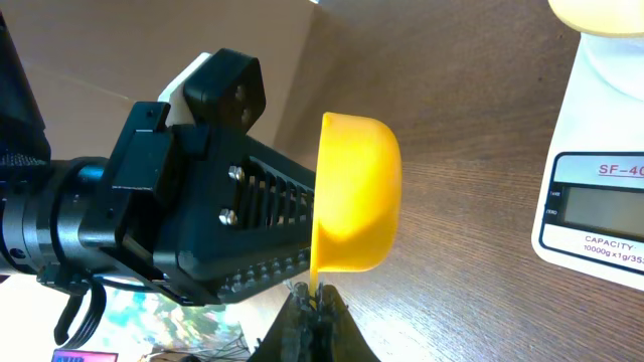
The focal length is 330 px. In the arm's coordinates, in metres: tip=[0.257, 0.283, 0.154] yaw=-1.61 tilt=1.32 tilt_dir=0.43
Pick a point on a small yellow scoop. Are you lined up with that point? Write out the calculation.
Small yellow scoop: pixel (358, 179)
Where the gripper would land if it went straight down: (611, 348)
Gap right in the image ≈ 0.015 m (as if seen from straight overhead; perspective puts the point's pixel left of the landing spot)
Gap up in the image ≈ 0.036 m
Image right, in the arm's axes = (cos(yaw), sin(yaw)) = (cos(-1.61), sin(-1.61)) = (-0.039, -0.999)
Image up, in the arm's axes = (-sin(yaw), cos(yaw)) = (0.999, -0.039)
Move = gap right × image right + gap up × image up = 0.015 × (-0.039, -0.999) + 0.036 × (0.999, -0.039) = (0.035, -0.016) m
Goal = tip + move = (0.257, 0.283) + (0.035, -0.016) = (0.292, 0.267) m
Length of the move = √(0.035² + (-0.016)²) = 0.038 m
Lined up (within 0.02 m)? 0.038 ≥ 0.02, so no
